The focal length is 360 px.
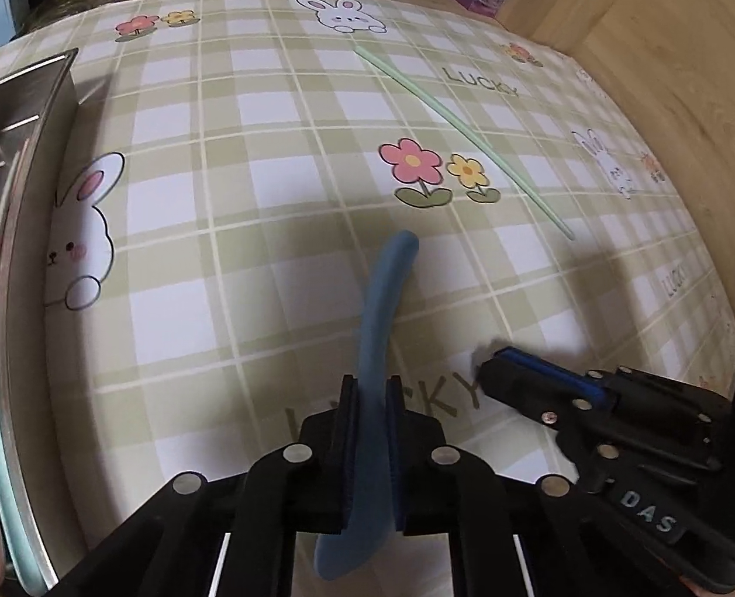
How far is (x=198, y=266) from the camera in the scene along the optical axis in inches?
5.62

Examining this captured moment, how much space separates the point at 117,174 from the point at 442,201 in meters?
0.18

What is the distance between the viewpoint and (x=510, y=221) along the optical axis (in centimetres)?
21.0

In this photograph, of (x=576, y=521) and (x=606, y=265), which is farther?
(x=606, y=265)

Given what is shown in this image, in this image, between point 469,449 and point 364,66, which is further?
point 364,66

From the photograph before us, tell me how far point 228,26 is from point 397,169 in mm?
204

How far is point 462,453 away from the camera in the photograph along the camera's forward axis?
0.08m

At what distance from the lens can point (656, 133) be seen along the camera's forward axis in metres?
0.39

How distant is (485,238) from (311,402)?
0.13m

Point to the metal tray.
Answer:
(42, 97)

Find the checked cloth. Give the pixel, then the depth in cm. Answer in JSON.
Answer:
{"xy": [268, 232], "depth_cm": 15.9}

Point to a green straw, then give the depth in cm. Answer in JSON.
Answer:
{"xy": [462, 129], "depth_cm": 23.4}

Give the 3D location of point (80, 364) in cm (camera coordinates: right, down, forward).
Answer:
(-11.7, 2.8, 11.1)

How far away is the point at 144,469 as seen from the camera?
105 millimetres

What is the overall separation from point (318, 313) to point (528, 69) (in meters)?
0.42

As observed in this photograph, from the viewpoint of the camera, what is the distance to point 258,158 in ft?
0.57

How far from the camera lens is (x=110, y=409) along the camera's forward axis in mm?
109

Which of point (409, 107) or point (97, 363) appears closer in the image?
point (97, 363)

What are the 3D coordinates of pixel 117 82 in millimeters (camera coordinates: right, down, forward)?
(-171, -146, 168)

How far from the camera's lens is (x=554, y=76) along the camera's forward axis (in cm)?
37.3

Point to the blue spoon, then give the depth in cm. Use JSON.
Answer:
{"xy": [380, 313], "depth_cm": 14.6}
